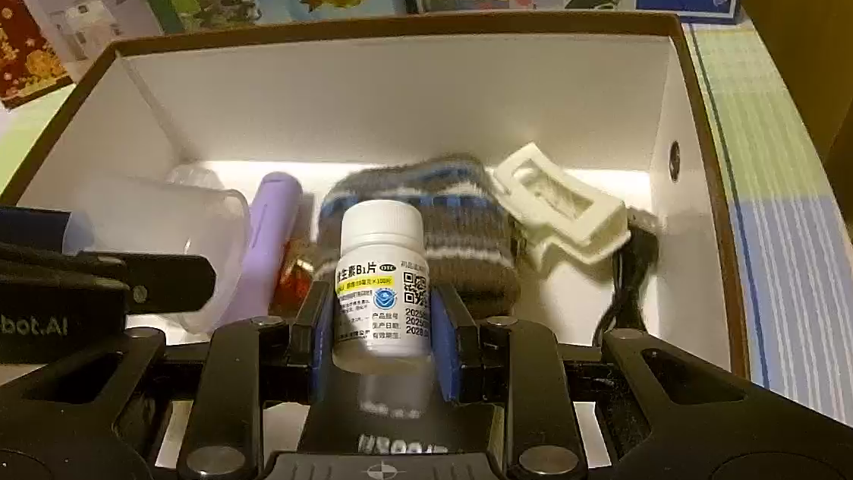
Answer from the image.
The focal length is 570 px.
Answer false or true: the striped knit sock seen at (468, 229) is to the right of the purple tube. true
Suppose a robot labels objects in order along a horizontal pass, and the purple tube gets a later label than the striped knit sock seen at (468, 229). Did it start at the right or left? right
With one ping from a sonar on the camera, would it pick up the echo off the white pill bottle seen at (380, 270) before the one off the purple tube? yes
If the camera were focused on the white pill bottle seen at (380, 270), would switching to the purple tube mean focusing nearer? no
